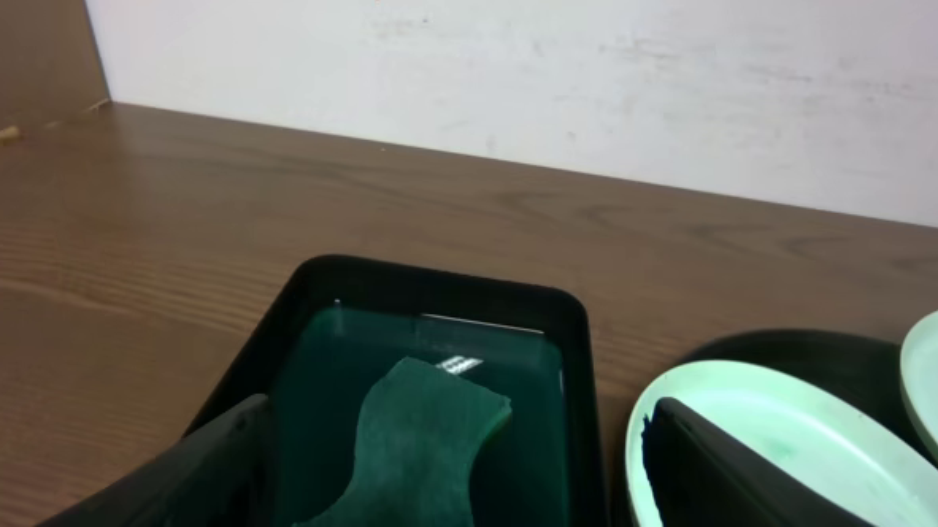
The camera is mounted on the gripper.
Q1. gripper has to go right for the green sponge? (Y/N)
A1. N

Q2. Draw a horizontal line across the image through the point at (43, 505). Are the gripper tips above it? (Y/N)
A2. Y

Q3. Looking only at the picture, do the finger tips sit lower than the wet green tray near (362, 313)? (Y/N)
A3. Y

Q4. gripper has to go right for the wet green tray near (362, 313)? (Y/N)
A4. N

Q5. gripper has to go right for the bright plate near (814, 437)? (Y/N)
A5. Y

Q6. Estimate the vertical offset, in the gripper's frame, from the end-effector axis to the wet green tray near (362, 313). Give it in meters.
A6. down 0.129m

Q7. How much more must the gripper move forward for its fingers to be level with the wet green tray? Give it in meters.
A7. 0.228m

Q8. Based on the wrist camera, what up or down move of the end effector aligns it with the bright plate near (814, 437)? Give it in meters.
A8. down 0.152m

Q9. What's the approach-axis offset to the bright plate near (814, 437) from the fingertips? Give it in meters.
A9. 0.139m

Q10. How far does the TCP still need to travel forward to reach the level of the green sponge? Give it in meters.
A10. 0.122m

